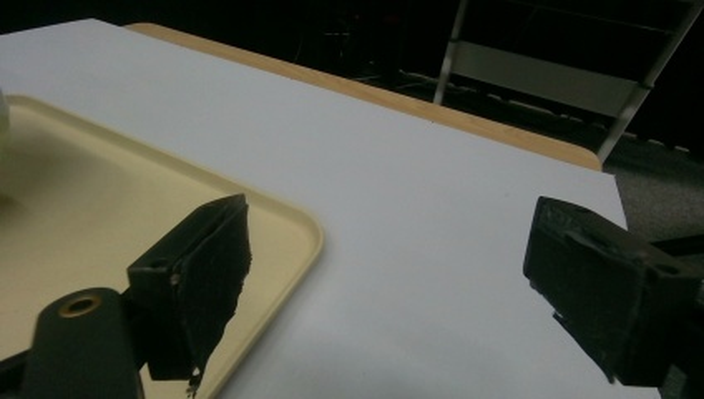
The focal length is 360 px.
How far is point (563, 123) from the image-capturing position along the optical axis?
1.84 metres

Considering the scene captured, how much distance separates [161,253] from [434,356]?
0.18 metres

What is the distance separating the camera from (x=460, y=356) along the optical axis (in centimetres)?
20.6

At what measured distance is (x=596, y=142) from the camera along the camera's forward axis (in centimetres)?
171.7

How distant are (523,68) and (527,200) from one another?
1.29 meters

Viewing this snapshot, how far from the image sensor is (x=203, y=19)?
1.32 m

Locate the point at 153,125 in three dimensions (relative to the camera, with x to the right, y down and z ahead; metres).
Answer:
(-0.201, -0.075, 0.365)

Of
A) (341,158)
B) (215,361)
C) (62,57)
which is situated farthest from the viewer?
(62,57)

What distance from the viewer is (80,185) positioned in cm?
28.1

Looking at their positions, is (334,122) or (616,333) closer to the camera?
(616,333)

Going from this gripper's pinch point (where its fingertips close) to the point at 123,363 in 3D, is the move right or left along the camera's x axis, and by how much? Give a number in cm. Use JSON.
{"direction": "left", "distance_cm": 4.0}

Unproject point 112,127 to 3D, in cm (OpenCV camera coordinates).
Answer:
(-23.7, -7.1, 35.5)

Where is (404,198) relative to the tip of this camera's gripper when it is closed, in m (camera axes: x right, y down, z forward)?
(0.037, -0.007, 0.201)

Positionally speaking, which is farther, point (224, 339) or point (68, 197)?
point (68, 197)

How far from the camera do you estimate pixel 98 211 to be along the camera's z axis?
0.858 feet

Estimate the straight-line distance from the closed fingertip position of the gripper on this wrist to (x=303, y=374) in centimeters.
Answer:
12.1

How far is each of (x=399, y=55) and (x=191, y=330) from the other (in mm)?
1830

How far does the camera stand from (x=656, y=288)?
0.06 m

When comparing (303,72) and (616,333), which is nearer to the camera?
(616,333)

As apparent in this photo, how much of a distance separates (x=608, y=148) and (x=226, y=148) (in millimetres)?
1618

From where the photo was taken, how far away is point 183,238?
0.07 metres

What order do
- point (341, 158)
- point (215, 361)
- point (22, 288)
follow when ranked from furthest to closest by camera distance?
1. point (341, 158)
2. point (22, 288)
3. point (215, 361)

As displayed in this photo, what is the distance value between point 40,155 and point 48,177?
37mm

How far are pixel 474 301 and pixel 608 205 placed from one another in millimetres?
197

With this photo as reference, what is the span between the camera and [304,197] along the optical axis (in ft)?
0.99

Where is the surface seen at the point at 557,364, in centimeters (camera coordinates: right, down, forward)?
(11.9, 9.6, 20.7)

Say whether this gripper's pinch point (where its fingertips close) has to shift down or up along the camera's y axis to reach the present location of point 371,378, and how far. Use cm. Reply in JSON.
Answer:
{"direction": "down", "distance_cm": 8.9}
